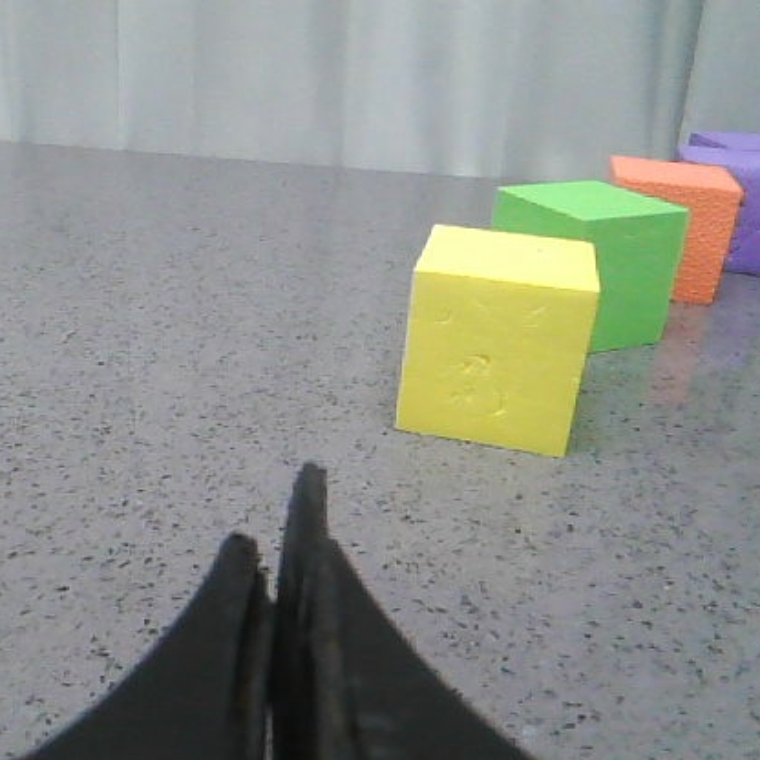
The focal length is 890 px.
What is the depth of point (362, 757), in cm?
6.9
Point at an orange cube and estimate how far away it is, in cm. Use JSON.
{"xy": [704, 190], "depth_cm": 44.1}
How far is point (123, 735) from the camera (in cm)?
7.1
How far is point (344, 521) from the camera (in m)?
0.27
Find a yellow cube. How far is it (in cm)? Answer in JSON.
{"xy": [501, 302], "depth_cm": 29.4}
